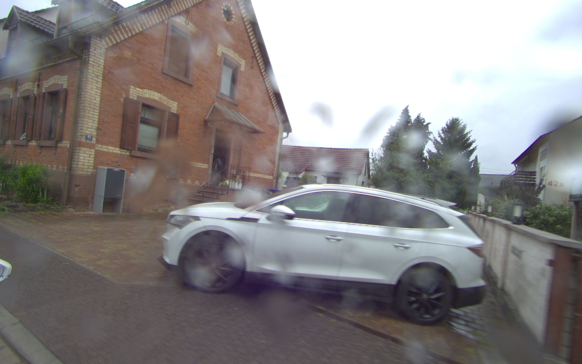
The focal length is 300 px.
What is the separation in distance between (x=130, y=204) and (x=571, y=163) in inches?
956

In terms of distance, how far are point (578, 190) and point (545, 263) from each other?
69.5 feet

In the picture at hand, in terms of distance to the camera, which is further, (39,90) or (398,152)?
(398,152)

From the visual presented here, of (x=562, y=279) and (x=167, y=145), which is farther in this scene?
(x=167, y=145)

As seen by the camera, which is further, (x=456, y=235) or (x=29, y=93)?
(x=29, y=93)

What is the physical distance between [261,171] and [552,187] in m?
18.4

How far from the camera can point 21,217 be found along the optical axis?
6.95 meters

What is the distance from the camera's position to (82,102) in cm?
834

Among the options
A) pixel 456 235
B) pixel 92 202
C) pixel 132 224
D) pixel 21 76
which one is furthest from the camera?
pixel 21 76

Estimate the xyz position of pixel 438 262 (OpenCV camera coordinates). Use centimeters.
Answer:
(186, 88, 381)

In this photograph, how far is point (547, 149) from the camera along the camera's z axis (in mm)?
19604

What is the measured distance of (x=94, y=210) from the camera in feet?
28.2

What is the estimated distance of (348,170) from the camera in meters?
31.4

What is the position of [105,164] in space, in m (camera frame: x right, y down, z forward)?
(-5.59, -0.75, 8.95)

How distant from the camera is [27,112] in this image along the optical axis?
11011 mm

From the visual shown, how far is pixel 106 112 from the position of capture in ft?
28.9

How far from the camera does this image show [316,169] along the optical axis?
32687mm

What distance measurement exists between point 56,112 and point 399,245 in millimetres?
11717

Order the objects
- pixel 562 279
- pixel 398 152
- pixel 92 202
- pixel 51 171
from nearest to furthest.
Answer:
pixel 562 279 → pixel 92 202 → pixel 51 171 → pixel 398 152

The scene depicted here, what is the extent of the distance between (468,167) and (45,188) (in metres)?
47.7

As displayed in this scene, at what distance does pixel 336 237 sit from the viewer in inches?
149

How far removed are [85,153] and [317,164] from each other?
2632cm

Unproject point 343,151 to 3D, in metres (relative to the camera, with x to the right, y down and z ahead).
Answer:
(5.79, -4.22, 33.83)
